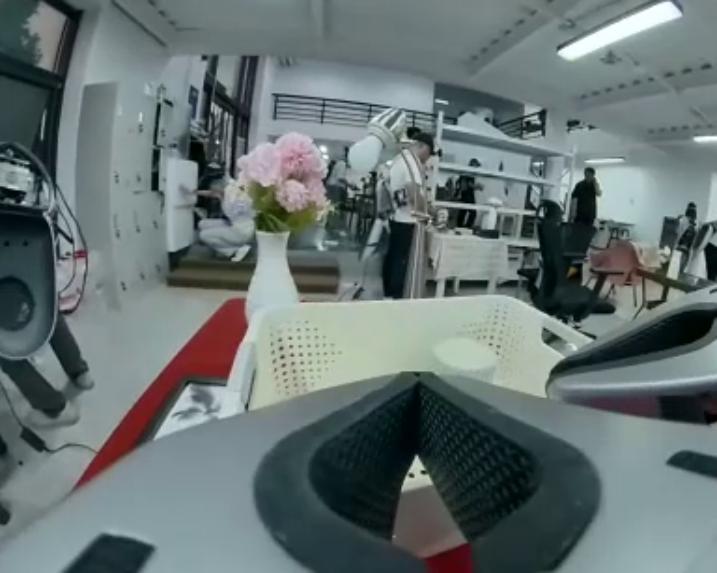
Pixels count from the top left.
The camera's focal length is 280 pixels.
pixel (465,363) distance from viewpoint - 12 inches
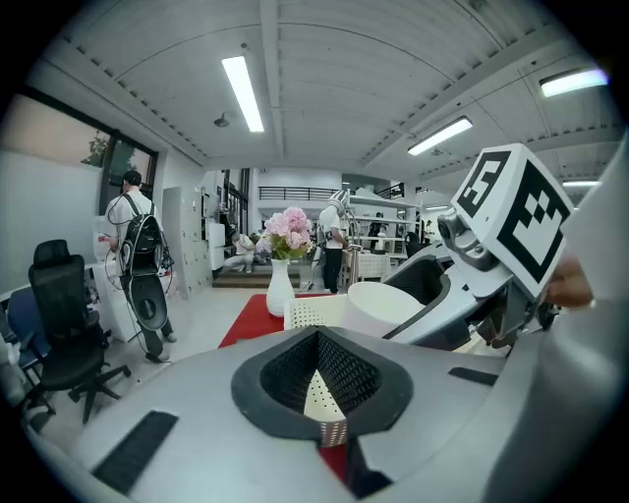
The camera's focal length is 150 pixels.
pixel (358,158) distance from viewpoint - 119 inches
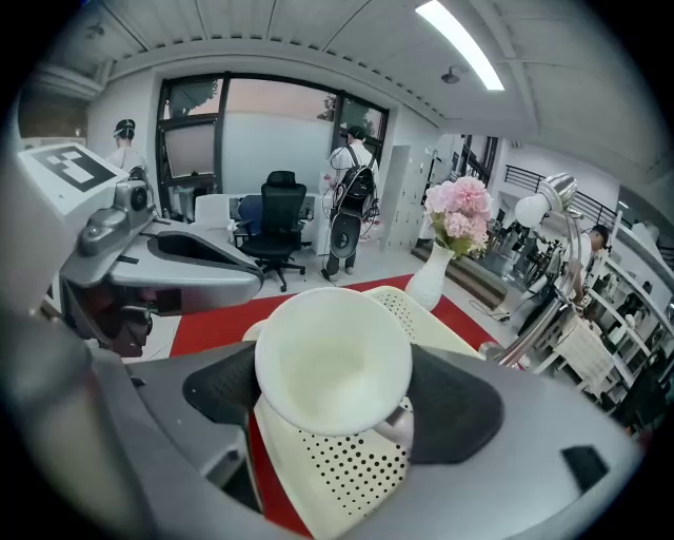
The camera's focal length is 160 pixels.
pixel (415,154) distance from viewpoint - 80 inches
